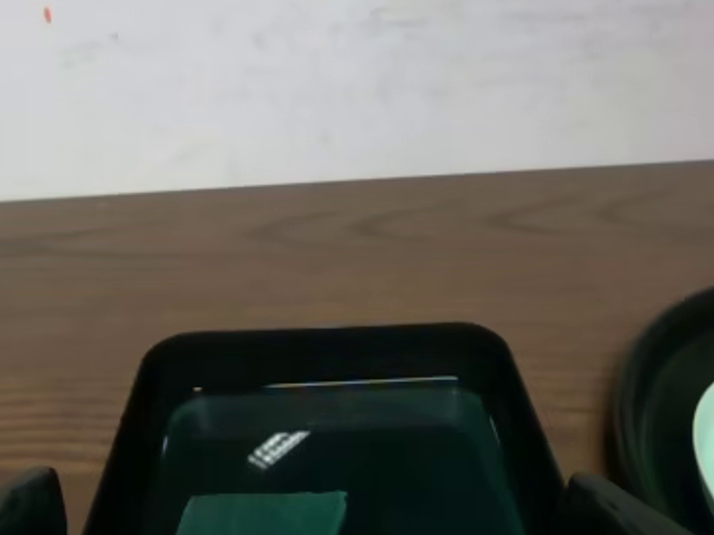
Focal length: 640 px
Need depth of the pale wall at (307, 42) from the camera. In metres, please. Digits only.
0.543

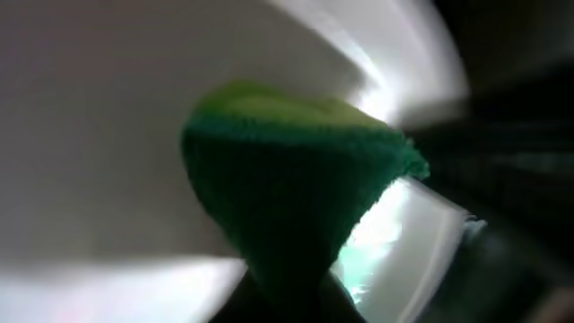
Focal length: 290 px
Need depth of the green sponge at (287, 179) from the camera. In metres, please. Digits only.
0.067

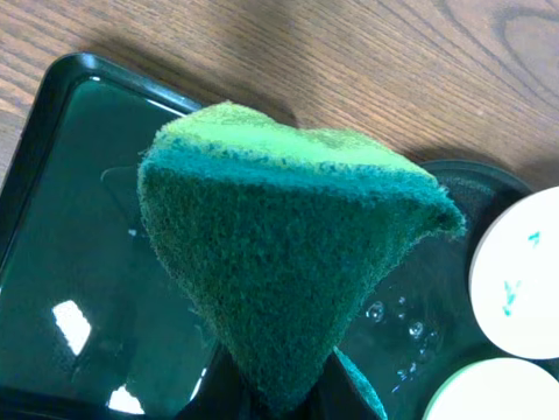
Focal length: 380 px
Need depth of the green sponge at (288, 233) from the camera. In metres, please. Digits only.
0.059

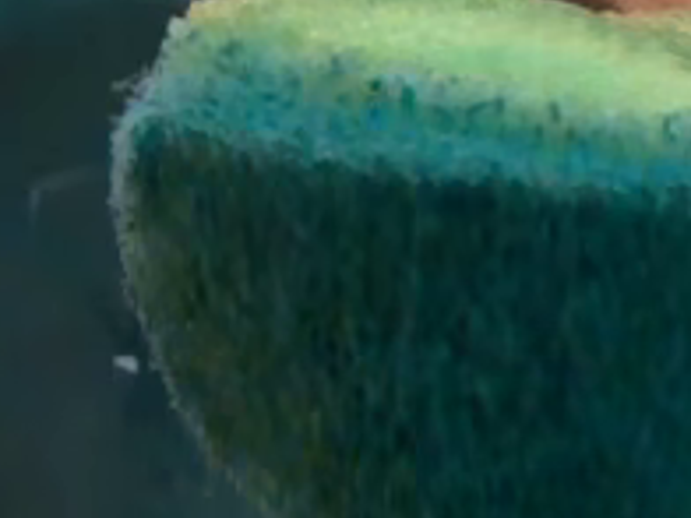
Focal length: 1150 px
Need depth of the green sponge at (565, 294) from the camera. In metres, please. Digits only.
0.062

